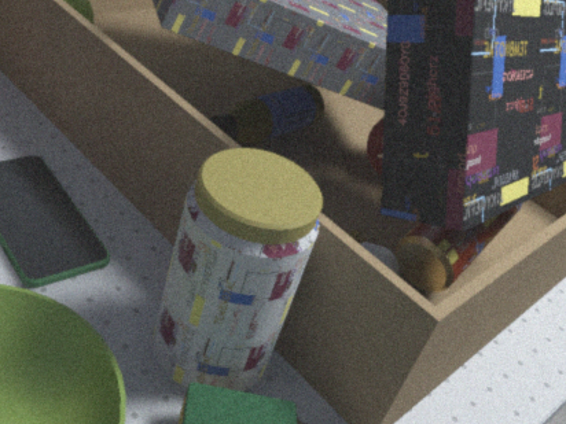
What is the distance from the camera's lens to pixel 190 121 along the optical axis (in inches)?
20.05

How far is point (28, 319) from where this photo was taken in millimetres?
445

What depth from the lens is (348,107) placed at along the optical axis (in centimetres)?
83.3

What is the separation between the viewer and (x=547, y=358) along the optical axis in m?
0.591

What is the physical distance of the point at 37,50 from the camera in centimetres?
63.7

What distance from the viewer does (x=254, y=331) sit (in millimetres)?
435

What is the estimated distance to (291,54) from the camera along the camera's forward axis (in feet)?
1.964

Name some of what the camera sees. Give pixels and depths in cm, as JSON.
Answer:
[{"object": "jar", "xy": [235, 268], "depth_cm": 39.8}]

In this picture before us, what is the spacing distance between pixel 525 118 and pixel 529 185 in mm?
54

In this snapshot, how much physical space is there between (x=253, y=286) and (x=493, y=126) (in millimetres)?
189

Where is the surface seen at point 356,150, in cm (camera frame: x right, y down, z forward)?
(7.9, -6.7, 76.1)

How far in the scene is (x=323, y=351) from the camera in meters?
0.483

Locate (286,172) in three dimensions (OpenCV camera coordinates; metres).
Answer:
(0.002, -0.025, 0.428)
